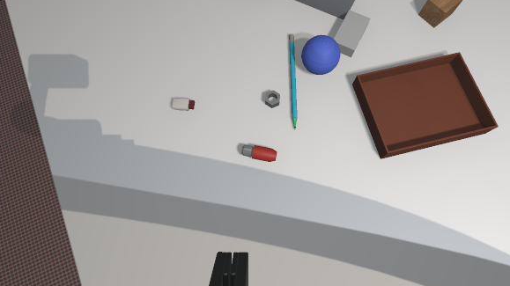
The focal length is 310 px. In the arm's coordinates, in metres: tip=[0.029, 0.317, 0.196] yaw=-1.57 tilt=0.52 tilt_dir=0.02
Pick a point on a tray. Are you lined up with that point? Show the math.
Tray: pixel (422, 105)
Going straight down, the gripper lands at: (252, 259)
Offset right in the picture ≈ 0.223 m
Offset up in the picture ≈ 0.196 m
Picture right, in the arm's axes = (cos(yaw), sin(yaw)) = (cos(-1.57), sin(-1.57)) = (0.001, -1.000)
Picture up, in the arm's axes = (-sin(yaw), cos(yaw)) = (1.000, 0.001)
Move = offset right × picture right + offset up × picture up = 0.223 × (0.001, -1.000) + 0.196 × (1.000, 0.001) = (0.196, -0.223) m
Goal = tip + move = (0.029, 0.317) + (0.196, -0.223) = (0.225, 0.094) m
Distance to move = √(0.196² + (-0.223)²) = 0.297 m
Lined up (within 0.02 m)? 0.297 ≥ 0.02, so no
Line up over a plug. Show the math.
Plug: pixel (259, 153)
Going straight down, the gripper lands at: (252, 259)
Offset right in the picture ≈ 0.008 m
Offset up in the picture ≈ 0.124 m
Picture right, in the arm's axes = (cos(yaw), sin(yaw)) = (cos(-1.57), sin(-1.57)) = (0.001, -1.000)
Picture up, in the arm's axes = (-sin(yaw), cos(yaw)) = (1.000, 0.001)
Move = offset right × picture right + offset up × picture up = 0.008 × (0.001, -1.000) + 0.124 × (1.000, 0.001) = (0.124, -0.008) m
Goal = tip + move = (0.029, 0.317) + (0.124, -0.008) = (0.153, 0.309) m
Distance to move = √(0.124² + (-0.008)²) = 0.124 m
Lined up before moving (within 0.02 m)? 0.124 ≥ 0.02, so no
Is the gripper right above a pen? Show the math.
Pen: pixel (292, 80)
Going straight down, the gripper lands at: (252, 259)
Offset right in the picture ≈ 0.053 m
Offset up in the picture ≈ 0.231 m
Picture right, in the arm's axes = (cos(yaw), sin(yaw)) = (cos(-1.57), sin(-1.57)) = (0.001, -1.000)
Picture up, in the arm's axes = (-sin(yaw), cos(yaw)) = (1.000, 0.001)
Move = offset right × picture right + offset up × picture up = 0.053 × (0.001, -1.000) + 0.231 × (1.000, 0.001) = (0.231, -0.053) m
Goal = tip + move = (0.029, 0.317) + (0.231, -0.053) = (0.260, 0.264) m
Distance to move = √(0.231² + (-0.053)²) = 0.237 m
Lined up (within 0.02 m)? 0.237 ≥ 0.02, so no
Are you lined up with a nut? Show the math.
Nut: pixel (274, 95)
Going straight down, the gripper lands at: (252, 259)
Offset right in the picture ≈ 0.027 m
Offset up in the picture ≈ 0.209 m
Picture right, in the arm's axes = (cos(yaw), sin(yaw)) = (cos(-1.57), sin(-1.57)) = (0.001, -1.000)
Picture up, in the arm's axes = (-sin(yaw), cos(yaw)) = (1.000, 0.001)
Move = offset right × picture right + offset up × picture up = 0.027 × (0.001, -1.000) + 0.209 × (1.000, 0.001) = (0.209, -0.027) m
Goal = tip + move = (0.029, 0.317) + (0.209, -0.027) = (0.238, 0.290) m
Distance to move = √(0.209² + (-0.027)²) = 0.211 m
Lined up (within 0.02 m)? 0.211 ≥ 0.02, so no
